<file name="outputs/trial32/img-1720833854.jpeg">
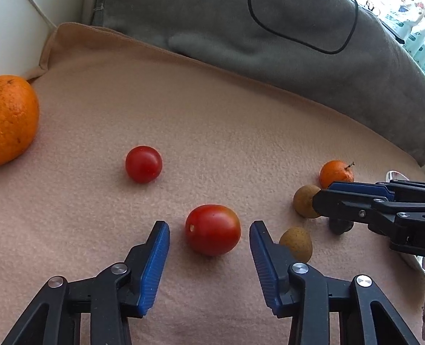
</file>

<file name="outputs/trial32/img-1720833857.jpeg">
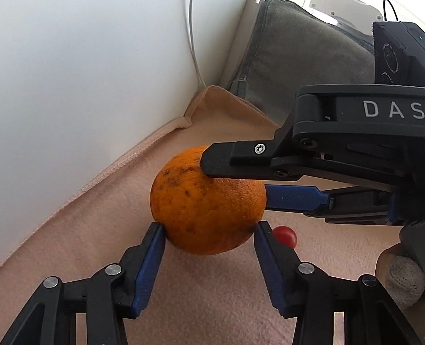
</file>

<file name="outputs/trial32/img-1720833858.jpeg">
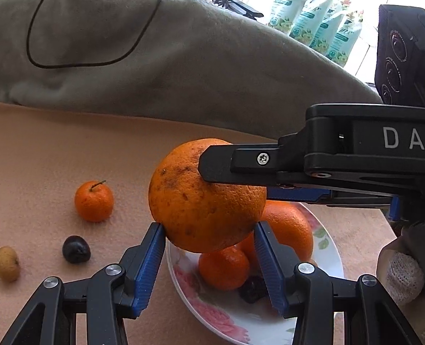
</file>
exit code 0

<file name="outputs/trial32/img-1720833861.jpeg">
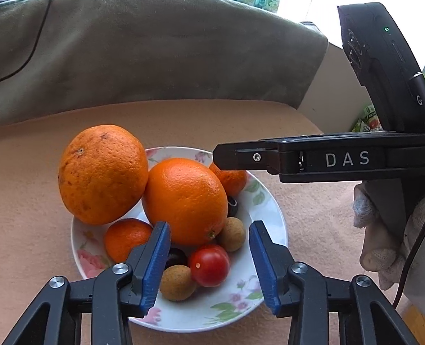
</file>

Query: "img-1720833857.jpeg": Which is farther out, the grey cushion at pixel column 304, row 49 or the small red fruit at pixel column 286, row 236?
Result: grey cushion
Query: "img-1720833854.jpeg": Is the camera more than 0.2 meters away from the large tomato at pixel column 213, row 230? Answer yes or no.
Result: No
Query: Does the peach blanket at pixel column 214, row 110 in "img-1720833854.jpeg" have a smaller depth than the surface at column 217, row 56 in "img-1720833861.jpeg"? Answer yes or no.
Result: Yes
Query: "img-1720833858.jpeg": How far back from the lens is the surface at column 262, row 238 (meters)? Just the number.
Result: 0.102
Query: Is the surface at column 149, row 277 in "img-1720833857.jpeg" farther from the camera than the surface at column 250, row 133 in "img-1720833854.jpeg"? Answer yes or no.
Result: No
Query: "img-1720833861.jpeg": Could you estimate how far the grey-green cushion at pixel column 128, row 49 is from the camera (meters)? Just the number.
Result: 0.239
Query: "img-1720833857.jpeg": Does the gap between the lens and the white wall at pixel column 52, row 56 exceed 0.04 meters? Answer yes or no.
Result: Yes
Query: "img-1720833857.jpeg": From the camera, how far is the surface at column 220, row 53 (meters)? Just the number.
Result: 0.277
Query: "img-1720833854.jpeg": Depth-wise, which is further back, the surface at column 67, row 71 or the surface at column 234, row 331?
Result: surface at column 67, row 71
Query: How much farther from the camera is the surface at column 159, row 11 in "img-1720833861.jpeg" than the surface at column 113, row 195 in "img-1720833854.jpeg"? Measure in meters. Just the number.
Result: 0.092
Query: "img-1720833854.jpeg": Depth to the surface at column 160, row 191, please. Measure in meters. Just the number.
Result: 0.145
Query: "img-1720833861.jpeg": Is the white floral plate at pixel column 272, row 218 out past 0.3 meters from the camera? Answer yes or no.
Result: No
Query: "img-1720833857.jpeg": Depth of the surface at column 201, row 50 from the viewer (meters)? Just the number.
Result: 0.225
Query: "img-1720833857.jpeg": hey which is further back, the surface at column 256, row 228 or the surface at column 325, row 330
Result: surface at column 256, row 228
